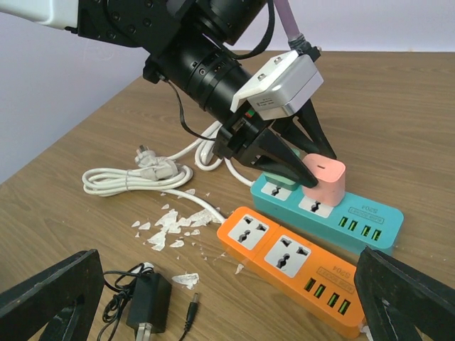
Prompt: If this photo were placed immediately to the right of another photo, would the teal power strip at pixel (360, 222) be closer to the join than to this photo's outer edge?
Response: no

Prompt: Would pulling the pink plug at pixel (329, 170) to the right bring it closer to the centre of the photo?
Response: no

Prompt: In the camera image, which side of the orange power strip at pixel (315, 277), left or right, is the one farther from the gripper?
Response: right

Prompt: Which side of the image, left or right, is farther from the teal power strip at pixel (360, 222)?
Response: left

